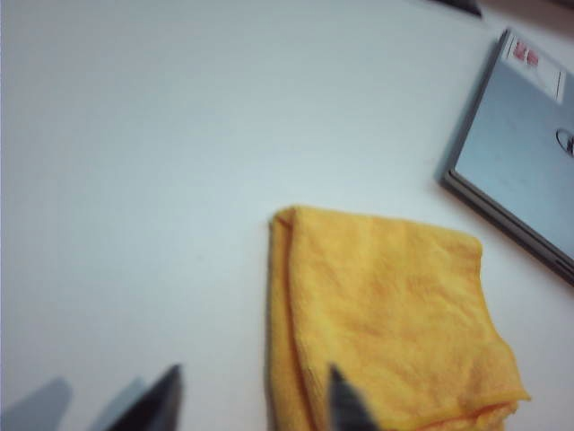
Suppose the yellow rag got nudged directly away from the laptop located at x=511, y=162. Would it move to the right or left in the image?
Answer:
left
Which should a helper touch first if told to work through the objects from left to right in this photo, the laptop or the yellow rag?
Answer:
the yellow rag
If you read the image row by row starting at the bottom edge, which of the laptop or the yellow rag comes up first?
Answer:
the yellow rag
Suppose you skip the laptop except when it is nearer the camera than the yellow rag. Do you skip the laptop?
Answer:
yes
